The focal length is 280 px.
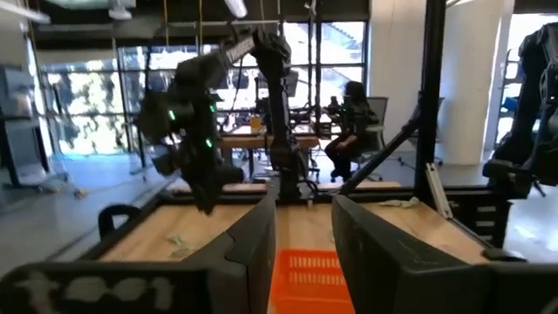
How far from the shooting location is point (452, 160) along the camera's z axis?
394.4 cm

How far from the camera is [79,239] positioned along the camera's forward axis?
242.1 cm

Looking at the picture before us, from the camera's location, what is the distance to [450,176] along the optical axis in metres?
3.521

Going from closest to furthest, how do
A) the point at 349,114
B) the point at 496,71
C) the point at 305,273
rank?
the point at 305,273, the point at 349,114, the point at 496,71

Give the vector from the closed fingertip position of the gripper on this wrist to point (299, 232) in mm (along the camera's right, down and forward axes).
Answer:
(30, 138, 502)

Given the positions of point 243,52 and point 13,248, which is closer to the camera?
point 243,52

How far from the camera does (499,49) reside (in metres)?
3.819

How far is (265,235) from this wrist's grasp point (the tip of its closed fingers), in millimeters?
38

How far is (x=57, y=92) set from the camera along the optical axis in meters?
4.276

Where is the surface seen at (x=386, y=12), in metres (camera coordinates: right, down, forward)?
(1.519, -2.115, 4.023)

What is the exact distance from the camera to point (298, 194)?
793 mm

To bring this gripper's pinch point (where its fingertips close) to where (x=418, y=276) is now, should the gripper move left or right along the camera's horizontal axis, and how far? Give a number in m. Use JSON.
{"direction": "right", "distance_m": 0.016}

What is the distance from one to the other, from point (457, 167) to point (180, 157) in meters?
4.320

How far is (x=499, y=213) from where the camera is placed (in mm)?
776

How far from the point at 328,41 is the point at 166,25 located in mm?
2523

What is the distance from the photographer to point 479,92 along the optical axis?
371.1 cm

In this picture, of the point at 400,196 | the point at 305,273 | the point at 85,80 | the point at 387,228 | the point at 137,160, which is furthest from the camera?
the point at 137,160

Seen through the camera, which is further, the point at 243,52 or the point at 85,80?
the point at 85,80

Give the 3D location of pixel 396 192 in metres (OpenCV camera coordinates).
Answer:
(0.330, 0.093, 0.807)

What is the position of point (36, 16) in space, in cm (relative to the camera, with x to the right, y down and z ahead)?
(-365.8, -214.9, 418.1)

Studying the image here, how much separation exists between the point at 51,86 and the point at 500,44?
648.9cm

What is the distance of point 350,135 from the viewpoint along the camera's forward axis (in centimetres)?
231.2

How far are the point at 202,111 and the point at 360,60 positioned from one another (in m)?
4.328

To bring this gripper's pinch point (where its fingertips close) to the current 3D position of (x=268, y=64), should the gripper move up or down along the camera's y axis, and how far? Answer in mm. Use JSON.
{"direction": "up", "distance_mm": 241}

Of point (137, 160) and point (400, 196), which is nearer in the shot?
point (400, 196)

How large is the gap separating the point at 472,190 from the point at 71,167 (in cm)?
567.8

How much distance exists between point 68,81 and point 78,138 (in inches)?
35.44
